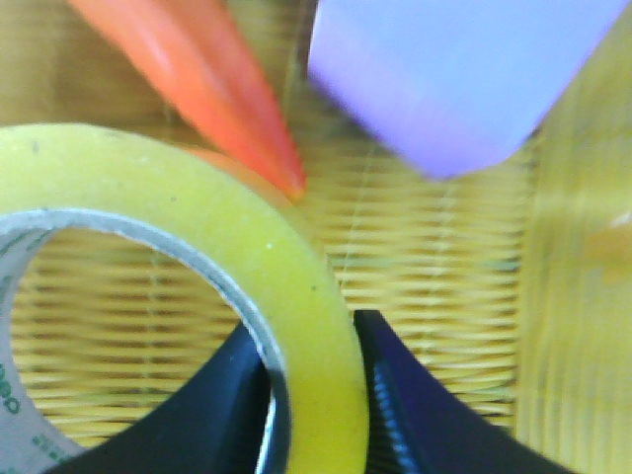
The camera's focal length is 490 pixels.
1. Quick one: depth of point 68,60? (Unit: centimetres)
That's 17.8 cm.
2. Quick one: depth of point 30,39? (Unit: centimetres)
That's 17.6 cm.
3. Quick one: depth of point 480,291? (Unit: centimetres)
That's 19.8 cm.
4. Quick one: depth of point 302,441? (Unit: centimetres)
That's 8.2 cm.
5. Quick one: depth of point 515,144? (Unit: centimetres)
That's 13.3 cm.
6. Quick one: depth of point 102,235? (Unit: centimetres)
That's 18.1 cm.
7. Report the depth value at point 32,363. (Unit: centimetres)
Depth: 17.8 cm.
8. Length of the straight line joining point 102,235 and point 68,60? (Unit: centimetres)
Roughly 6.5 cm.
